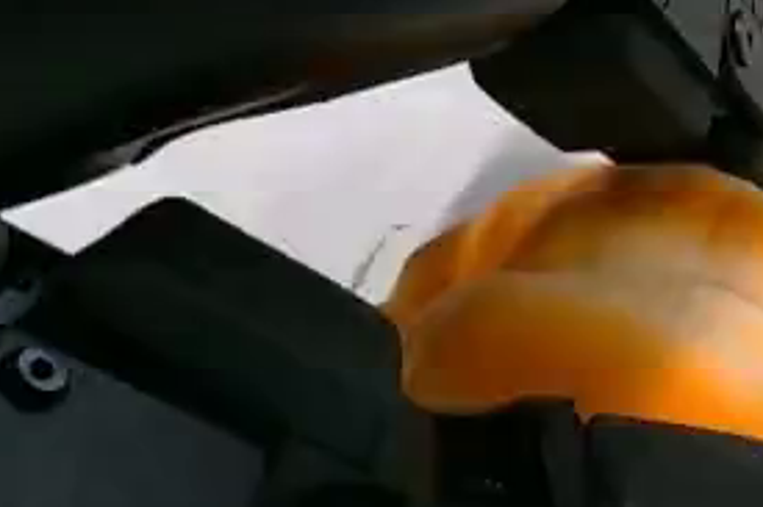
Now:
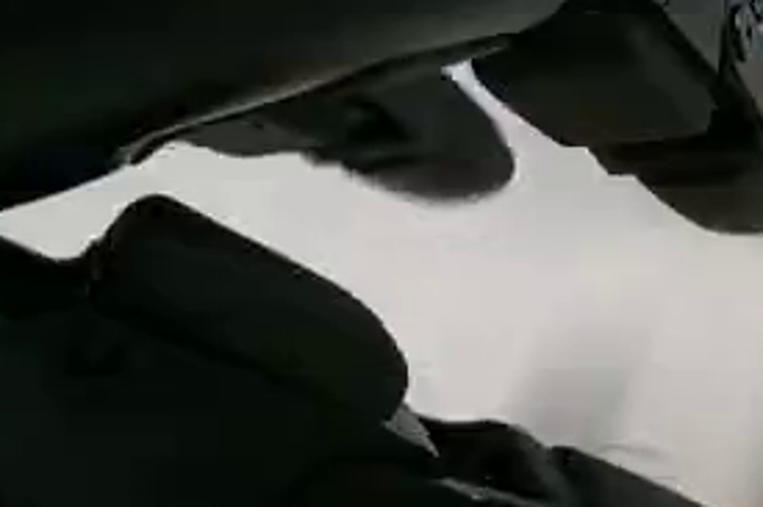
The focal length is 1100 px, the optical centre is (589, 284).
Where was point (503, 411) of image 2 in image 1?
[506, 133]
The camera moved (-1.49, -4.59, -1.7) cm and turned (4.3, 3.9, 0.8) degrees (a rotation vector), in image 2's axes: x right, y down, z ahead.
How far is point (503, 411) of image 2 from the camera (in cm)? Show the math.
In image 1: (506, 133)
Lens distortion: small
With the camera's turn undone = (506, 133) rotated by (-4.3, -3.9, -0.8) degrees = (430, 217)
Shift in y = 217 − 411 = -194 px
Pixels from centre = 217 − 284 = -67 px
Depth = (focal length × move down − pixels from centre × move ahead) ÷ shift = (1100 × (-4.59) − (-67) × (-1.7)) ÷ (-194) = (-5049 − 113.9) ÷ (-194) = -5162.9 ÷ (-194) = 26.6 cm
